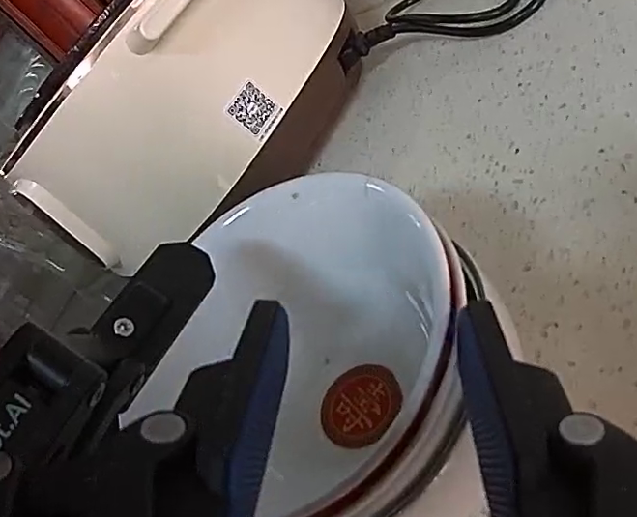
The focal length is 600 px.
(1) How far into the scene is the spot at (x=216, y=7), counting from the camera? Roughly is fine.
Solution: 34 cm.
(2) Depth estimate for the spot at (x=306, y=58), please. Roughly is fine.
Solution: 37 cm.
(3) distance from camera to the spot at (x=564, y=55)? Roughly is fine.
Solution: 27 cm.
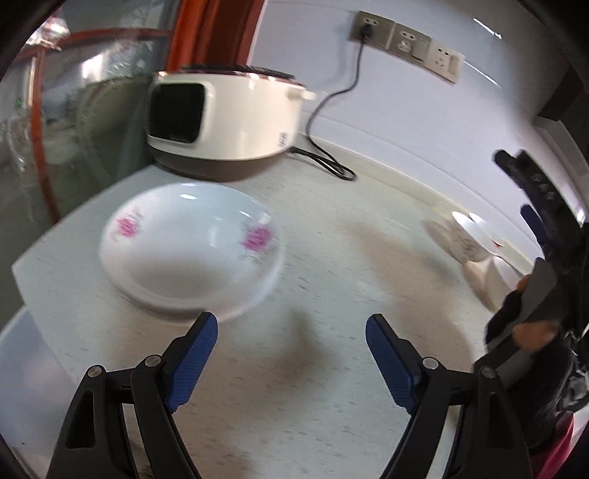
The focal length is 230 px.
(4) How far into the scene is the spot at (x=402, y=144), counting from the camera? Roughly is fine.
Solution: 43 cm.
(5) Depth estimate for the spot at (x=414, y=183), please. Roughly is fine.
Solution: 46 cm.
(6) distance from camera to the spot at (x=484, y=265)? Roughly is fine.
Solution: 35 cm.
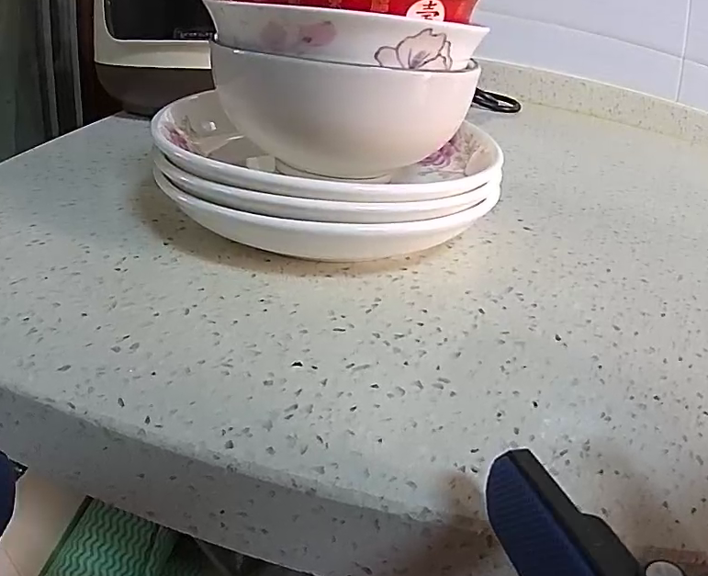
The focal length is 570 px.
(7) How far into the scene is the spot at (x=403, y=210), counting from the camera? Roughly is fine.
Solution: 19 cm.
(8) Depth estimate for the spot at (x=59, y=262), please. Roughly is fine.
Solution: 20 cm.
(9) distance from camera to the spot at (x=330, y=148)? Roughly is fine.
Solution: 20 cm.
